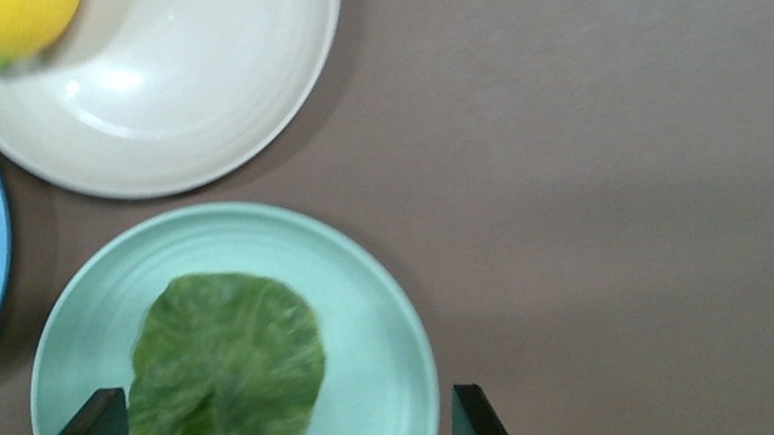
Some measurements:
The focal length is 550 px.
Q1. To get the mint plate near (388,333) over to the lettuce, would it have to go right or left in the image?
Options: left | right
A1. left

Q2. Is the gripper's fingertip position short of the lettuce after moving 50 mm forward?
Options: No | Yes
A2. Yes

